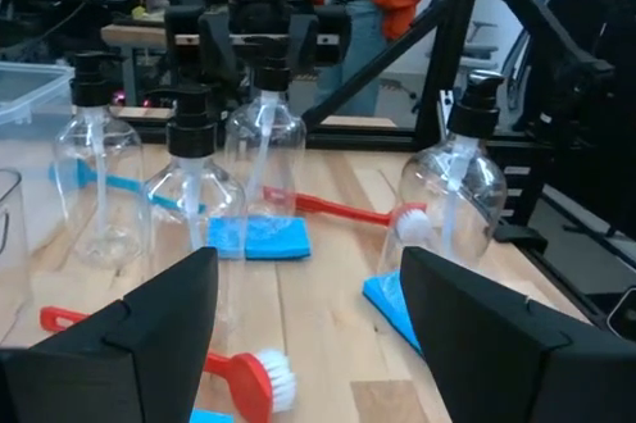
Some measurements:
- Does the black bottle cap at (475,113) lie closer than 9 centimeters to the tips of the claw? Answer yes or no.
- no
